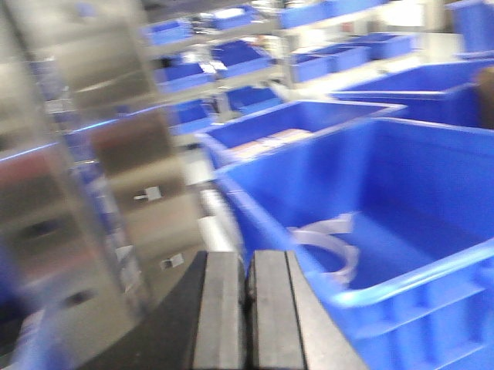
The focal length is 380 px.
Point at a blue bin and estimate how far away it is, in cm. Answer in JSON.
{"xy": [311, 116], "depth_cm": 106.6}
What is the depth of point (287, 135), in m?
1.05
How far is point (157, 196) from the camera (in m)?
0.26
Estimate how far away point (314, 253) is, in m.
0.62
